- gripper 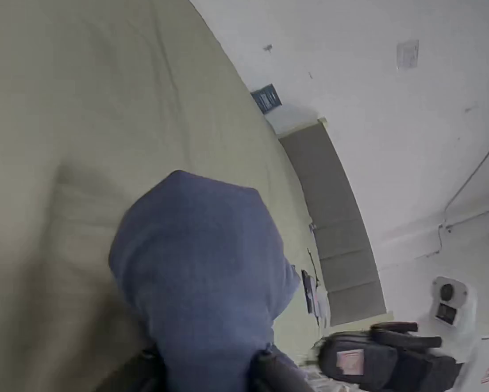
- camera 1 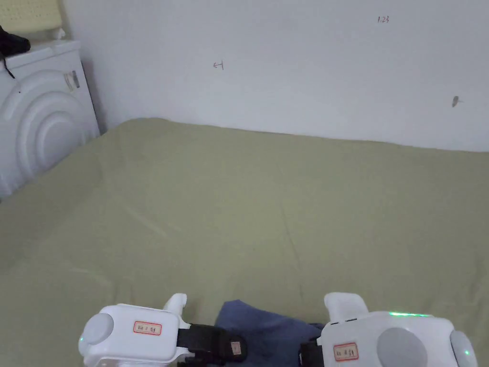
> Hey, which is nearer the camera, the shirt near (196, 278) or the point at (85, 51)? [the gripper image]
the shirt near (196, 278)
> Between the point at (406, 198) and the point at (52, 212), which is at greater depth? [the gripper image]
the point at (406, 198)
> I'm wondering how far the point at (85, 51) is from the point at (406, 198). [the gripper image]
approximately 3797 mm
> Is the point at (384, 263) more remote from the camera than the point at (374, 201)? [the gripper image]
yes
